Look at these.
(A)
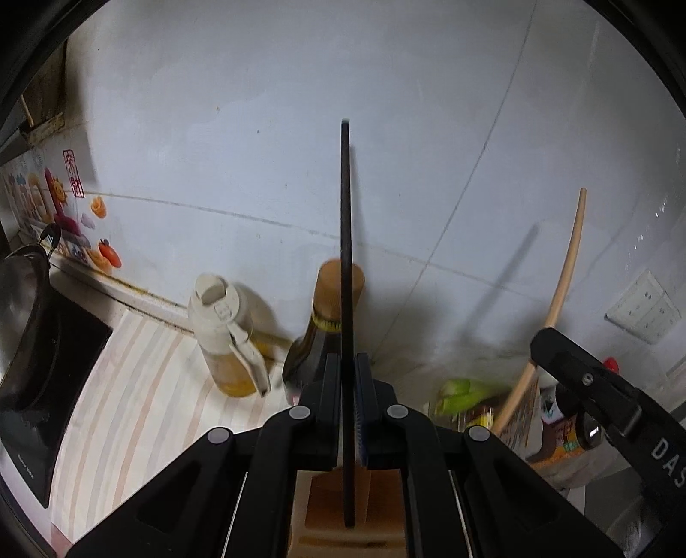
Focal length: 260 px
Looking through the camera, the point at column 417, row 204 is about 7.0 in away.
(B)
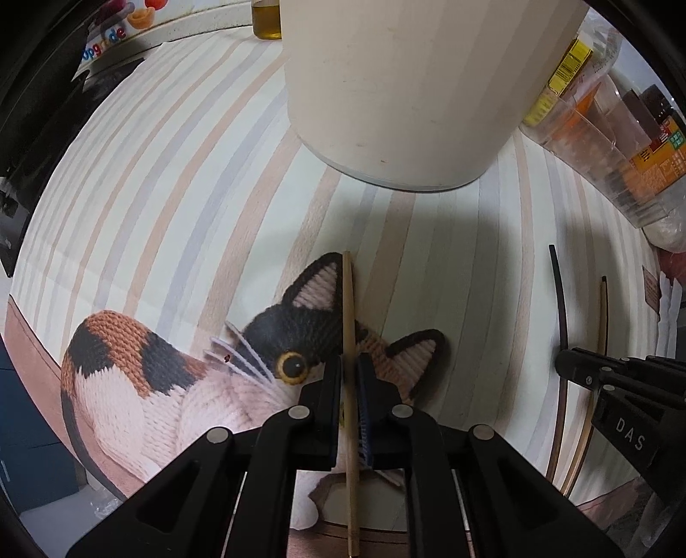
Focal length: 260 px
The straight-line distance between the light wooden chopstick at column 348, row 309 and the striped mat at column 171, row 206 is 5.4 in.
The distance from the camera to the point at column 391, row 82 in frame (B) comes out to 3.1 in.
